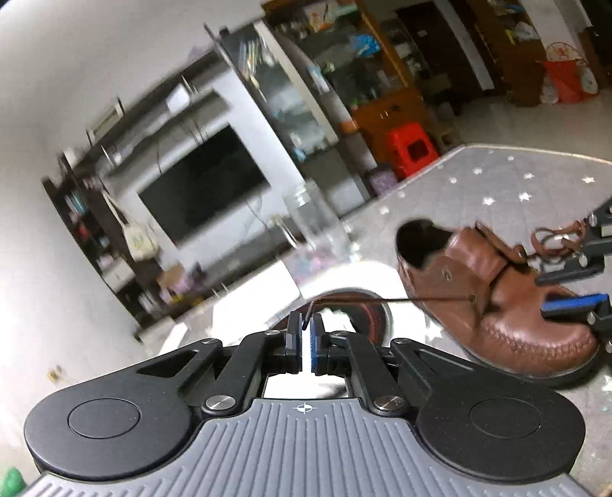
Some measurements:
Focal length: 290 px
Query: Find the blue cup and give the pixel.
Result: I can't find the blue cup in this picture.
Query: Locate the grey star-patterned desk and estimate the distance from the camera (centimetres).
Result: column 498, row 183, 42.3 cm
